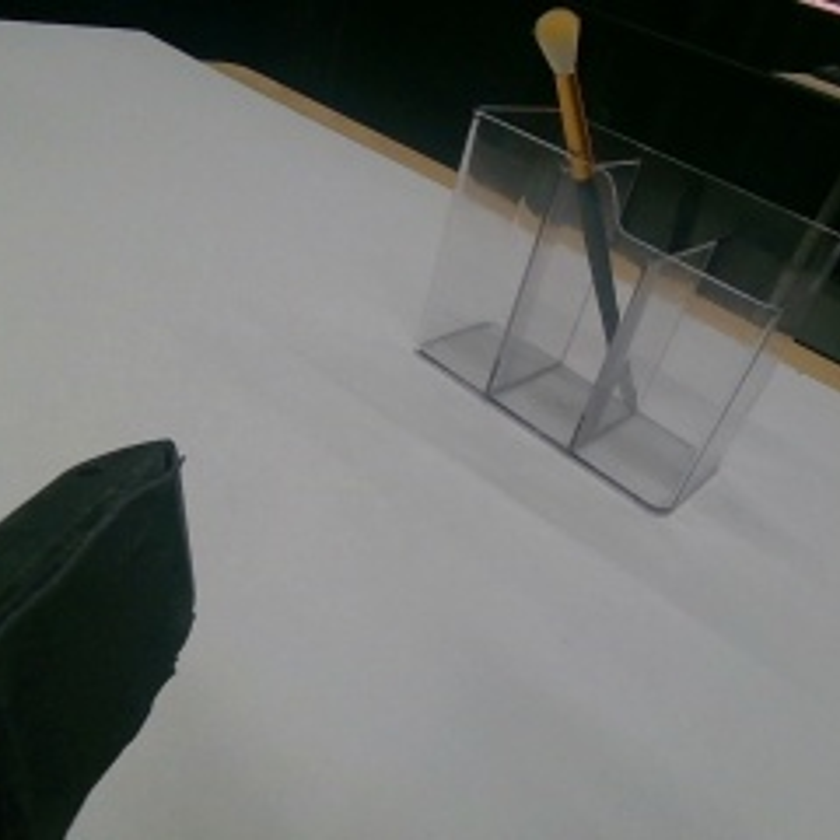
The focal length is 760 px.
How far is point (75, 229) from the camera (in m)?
0.33
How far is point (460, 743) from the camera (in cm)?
17.9
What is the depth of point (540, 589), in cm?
22.9
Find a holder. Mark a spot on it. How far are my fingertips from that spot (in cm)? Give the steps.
Where the fingertips would meet: pixel (527, 464), depth ≈ 11.2 cm
Holder: pixel (614, 351), depth ≈ 26.2 cm
Ahead = object depth − fingertip depth = 26.2 − 11.2 = 15.0 cm
Right of the fingertips ≈ 4.2 cm
Down from the fingertips ≈ -3.0 cm
Total distance = √(ahead² + right² + down²) = √(15.0² + 4.2² + (-3.0)²) = 15.9 cm
